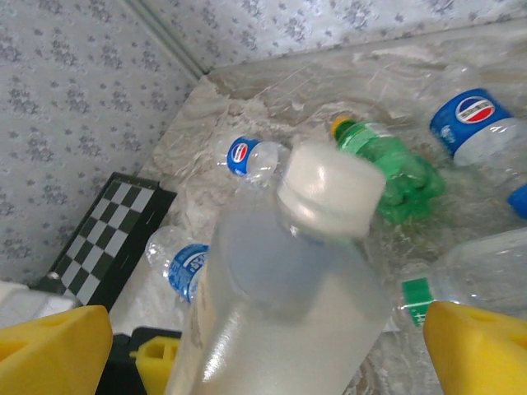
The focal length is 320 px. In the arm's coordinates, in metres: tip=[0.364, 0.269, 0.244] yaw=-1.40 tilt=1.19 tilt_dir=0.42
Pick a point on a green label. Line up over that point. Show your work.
Green label: at (416, 290)
Spot straight below the gripper: (268, 319)
Offset right in the image ≈ 0.023 m
Offset up in the image ≈ 0.063 m
Image right, in the arm's axes = (cos(yaw), sin(yaw)) = (cos(-1.40), sin(-1.40)) = (0.170, -0.985)
Image up, in the arm's axes = (-sin(yaw), cos(yaw)) = (0.985, 0.170)
Move = offset right · image right + offset up · image up = 0.023 · (0.170, -0.985) + 0.063 · (0.985, 0.170) = (0.066, -0.012) m
Goal = tip + move = (0.364, 0.269) + (0.066, -0.012) = (0.430, 0.257) m
Distance to move = √(0.066² + (-0.012)²) = 0.067 m
Lined up before moving (within 0.02 m)? 0.067 ≥ 0.02, so no
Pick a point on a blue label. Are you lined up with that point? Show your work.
Blue label: at (473, 110)
Spot straight below the gripper: (268, 319)
Offset right in the image ≈ 0.113 m
Offset up in the image ≈ 0.195 m
Image right, in the arm's axes = (cos(yaw), sin(yaw)) = (cos(-1.40), sin(-1.40)) = (0.170, -0.985)
Image up, in the arm's axes = (-sin(yaw), cos(yaw)) = (0.985, 0.170)
Move = offset right · image right + offset up · image up = 0.113 · (0.170, -0.985) + 0.195 · (0.985, 0.170) = (0.211, -0.078) m
Goal = tip + move = (0.364, 0.269) + (0.211, -0.078) = (0.575, 0.191) m
Distance to move = √(0.211² + (-0.078)²) = 0.225 m
Lined up (within 0.02 m)? 0.225 ≥ 0.02, so no
